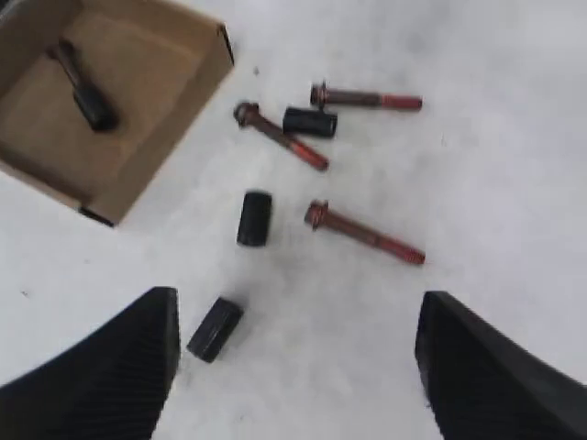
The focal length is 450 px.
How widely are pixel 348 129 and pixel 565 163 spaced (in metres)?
0.133

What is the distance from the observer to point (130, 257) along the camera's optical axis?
0.291 m

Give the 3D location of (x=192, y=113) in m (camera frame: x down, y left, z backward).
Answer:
(-0.059, 0.069, -0.306)

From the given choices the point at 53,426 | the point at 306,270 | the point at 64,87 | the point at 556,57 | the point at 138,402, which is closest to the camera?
the point at 53,426

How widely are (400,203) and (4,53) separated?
30.3 centimetres

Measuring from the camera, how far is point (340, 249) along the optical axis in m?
0.276

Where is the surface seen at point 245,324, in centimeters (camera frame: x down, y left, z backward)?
(7.3, 2.9, -26.8)

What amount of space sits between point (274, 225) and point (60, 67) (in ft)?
0.708

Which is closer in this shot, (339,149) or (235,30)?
(339,149)

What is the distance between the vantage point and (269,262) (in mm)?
278

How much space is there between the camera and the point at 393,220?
0.278m

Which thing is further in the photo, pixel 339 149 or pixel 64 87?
pixel 64 87

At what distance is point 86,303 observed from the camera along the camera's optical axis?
284 millimetres

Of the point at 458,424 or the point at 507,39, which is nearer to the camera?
the point at 458,424

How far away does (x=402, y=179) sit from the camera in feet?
0.942

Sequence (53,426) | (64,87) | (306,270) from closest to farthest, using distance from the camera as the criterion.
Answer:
(53,426), (306,270), (64,87)

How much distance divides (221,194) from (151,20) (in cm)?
14.9

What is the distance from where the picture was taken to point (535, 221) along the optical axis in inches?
10.54

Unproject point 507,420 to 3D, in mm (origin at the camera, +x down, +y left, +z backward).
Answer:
(36, -35, -75)

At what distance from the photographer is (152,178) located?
0.308 metres

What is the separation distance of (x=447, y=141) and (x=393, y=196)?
0.052 m

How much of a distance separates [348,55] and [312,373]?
21.6 cm

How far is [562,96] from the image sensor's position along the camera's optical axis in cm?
29.3
